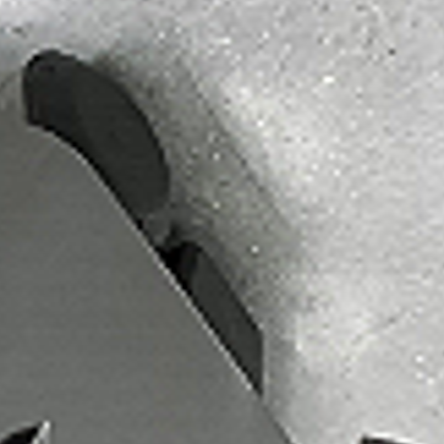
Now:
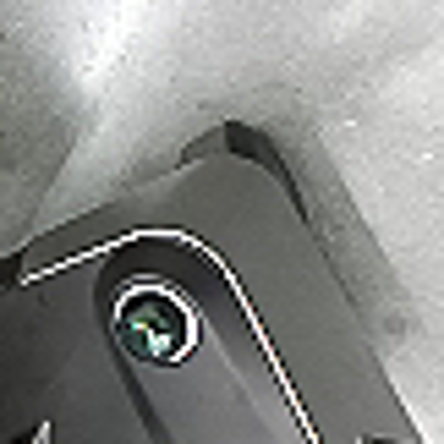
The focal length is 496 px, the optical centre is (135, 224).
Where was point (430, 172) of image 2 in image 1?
[334, 102]
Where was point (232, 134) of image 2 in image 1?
[40, 76]
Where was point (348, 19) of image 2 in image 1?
out of view
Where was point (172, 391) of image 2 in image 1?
out of view
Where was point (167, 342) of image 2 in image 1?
out of view
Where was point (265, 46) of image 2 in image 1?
out of view
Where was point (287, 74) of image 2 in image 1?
out of view
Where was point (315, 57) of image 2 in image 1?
out of view
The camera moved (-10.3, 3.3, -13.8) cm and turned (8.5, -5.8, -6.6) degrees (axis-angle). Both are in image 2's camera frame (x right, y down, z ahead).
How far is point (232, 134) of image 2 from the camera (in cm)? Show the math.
In image 1: (40, 76)
Lens distortion: small
Corrected for the turn = (40, 76) rotated by (-8.5, 5.8, 6.6) degrees = (106, 148)
Disparity in x = 106 − 232 = -126 px
Pixels from centre = 106 − 135 = -29 px
Depth = (focal length × move right − pixels from centre × move ahead) / disparity = (496 × (-10.3) − (-29) × (-13.8)) / (-126) = (-5108.8 − 400.2) / (-126) = -5509 / (-126) = 43.7 cm
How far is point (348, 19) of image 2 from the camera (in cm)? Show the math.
In image 1: out of view, so can't triangulate
Depth ≈ 45.2 cm
